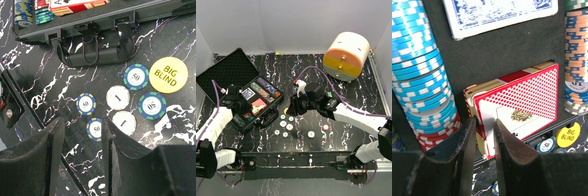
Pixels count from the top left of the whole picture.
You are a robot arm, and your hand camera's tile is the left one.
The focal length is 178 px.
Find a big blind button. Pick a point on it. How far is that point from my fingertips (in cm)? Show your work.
Where the fingertips would meet: pixel (81, 120), depth ≈ 14.9 cm
Big blind button: pixel (167, 74), depth ≈ 24.5 cm
Ahead = object depth - fingertip depth = 24.5 - 14.9 = 9.6 cm
Right of the fingertips ≈ 11.5 cm
Down from the fingertips ≈ -5.2 cm
Straight-line distance = √(ahead² + right² + down²) = √(9.6² + 11.5² + (-5.2)²) = 15.9 cm
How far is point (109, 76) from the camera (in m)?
0.294
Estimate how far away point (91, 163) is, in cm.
30.9
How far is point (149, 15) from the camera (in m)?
0.237
